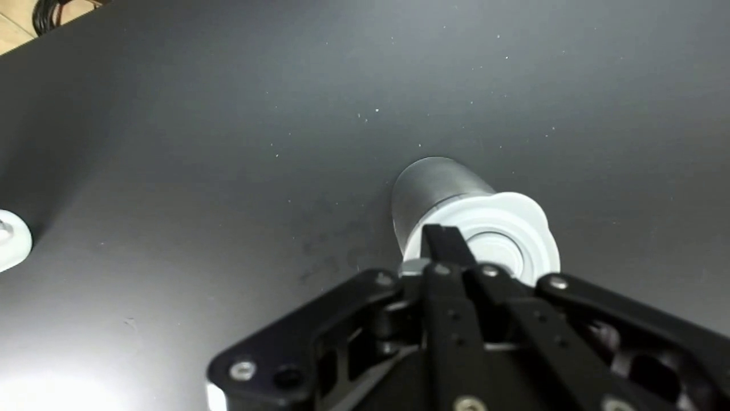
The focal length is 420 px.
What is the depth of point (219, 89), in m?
0.453
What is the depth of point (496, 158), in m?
0.455
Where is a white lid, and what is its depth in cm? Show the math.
Position in the image: (16, 241)
Edge pixels: (15, 214), (15, 265)
Apparent size = 265 − 214 = 51 px
Physical size ≈ 5.8 cm
Distance from the camera = focal length × physical size / apparent size = 420 × 5.8 / 51 = 47.8 cm
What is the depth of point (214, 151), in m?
0.466
